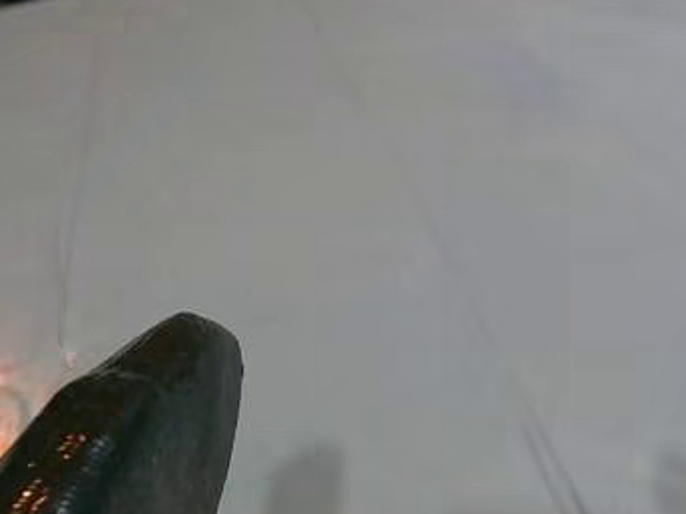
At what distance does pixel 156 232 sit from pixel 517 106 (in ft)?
0.60

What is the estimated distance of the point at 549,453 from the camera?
0.18 metres

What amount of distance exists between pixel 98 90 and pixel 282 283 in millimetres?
174

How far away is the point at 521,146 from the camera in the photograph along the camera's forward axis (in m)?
0.33

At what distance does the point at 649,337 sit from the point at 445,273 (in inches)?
2.44

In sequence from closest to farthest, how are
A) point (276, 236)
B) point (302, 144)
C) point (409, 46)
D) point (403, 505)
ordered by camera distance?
point (403, 505) → point (276, 236) → point (302, 144) → point (409, 46)

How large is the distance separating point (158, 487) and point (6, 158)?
0.25 m

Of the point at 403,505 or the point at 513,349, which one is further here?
the point at 513,349

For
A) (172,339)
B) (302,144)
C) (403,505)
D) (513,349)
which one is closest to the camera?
(172,339)

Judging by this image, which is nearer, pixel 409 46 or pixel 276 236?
pixel 276 236

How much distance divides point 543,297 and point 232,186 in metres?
0.12

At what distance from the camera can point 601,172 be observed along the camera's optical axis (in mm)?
307

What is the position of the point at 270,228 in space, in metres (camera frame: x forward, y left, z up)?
(0.261, 0.023, 0.009)

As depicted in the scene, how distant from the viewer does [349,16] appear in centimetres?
48.7

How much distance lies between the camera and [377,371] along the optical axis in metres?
0.20

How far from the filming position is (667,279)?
240 mm

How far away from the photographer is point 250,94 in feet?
1.20

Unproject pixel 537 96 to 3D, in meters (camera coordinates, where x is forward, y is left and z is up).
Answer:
(0.379, -0.092, 0.076)

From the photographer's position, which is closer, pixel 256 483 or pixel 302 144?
pixel 256 483

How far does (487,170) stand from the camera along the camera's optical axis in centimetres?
30.3

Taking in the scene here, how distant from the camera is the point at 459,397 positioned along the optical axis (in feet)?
0.63

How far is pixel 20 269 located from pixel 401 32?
285 mm

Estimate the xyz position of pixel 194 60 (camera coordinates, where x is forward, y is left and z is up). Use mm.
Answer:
(404, 70, 94)
